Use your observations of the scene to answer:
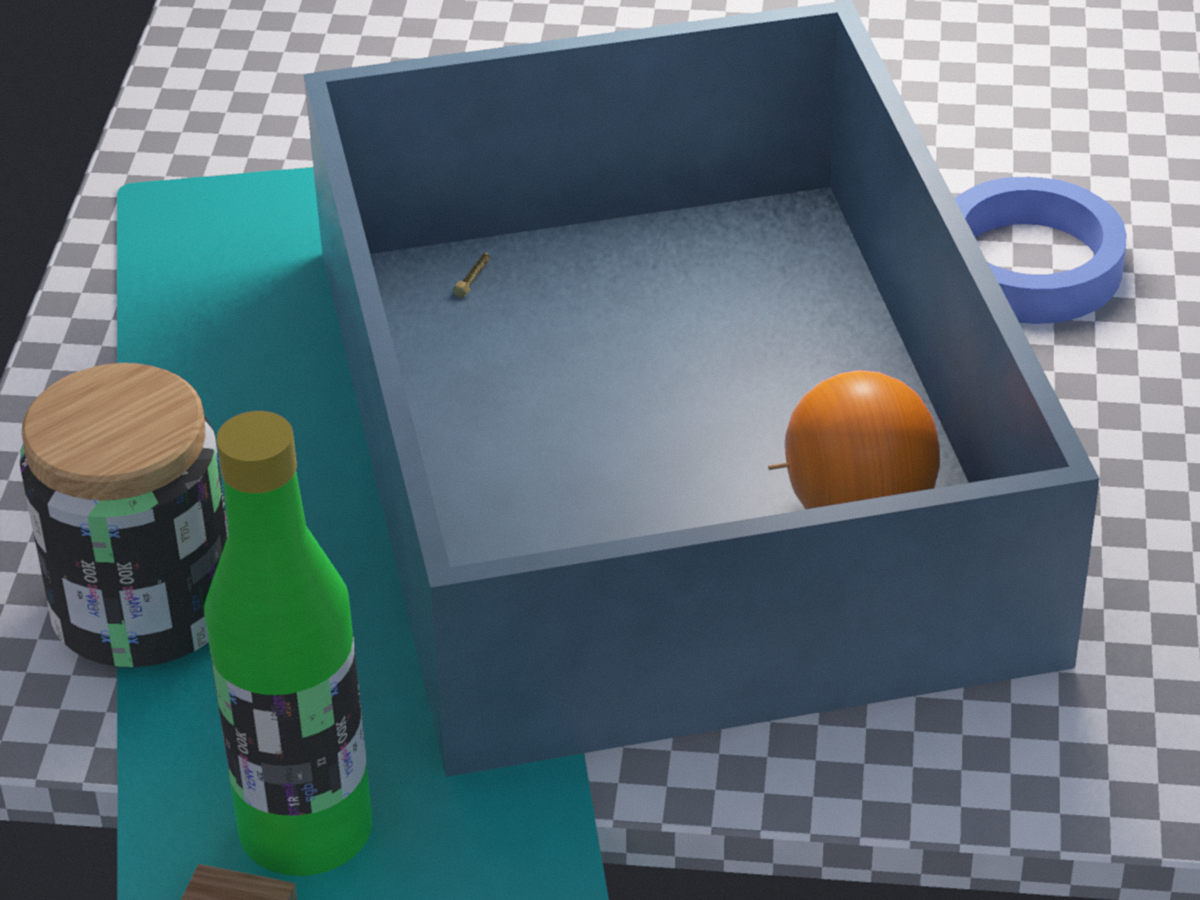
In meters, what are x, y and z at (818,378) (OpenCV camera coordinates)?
(0.114, -0.037, 1.513)

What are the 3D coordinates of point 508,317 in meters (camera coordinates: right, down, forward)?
(-0.049, -0.071, 1.556)

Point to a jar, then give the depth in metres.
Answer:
(124, 512), 1.296 metres

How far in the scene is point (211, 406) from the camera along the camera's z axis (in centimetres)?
151.0

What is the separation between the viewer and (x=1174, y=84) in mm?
1717

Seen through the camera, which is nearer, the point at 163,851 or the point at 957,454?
the point at 163,851

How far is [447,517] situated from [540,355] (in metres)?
0.133

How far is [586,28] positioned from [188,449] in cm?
56.5

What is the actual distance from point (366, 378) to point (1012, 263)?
1.277 feet

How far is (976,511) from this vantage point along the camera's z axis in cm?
127.3

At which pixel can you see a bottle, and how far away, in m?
[284,665], 1.183 m

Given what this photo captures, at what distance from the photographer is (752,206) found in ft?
5.336

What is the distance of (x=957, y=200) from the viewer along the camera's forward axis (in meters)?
1.594

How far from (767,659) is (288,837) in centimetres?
23.0

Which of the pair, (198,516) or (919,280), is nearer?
(198,516)

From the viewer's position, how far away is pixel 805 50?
157.3cm

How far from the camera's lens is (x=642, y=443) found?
1.477 metres

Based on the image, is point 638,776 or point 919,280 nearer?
point 638,776

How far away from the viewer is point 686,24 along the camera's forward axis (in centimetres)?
155.5
